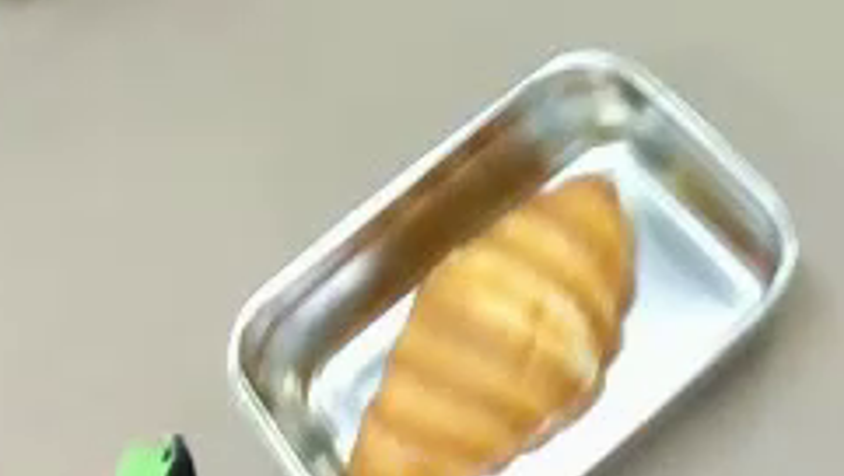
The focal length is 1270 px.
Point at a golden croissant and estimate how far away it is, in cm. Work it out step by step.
Location: (509, 341)
Opposite edges: (354, 448), (633, 248)
Apparent span = sqrt((633 - 354)^2 + (448 - 248)^2) = 343 px
Actual span ≈ 12.4 cm
Depth = focal length * actual span / apparent span = 1270 * 12.4 / 343 = 45.9 cm
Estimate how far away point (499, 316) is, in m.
0.435
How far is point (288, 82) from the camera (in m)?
0.565
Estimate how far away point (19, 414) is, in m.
0.517
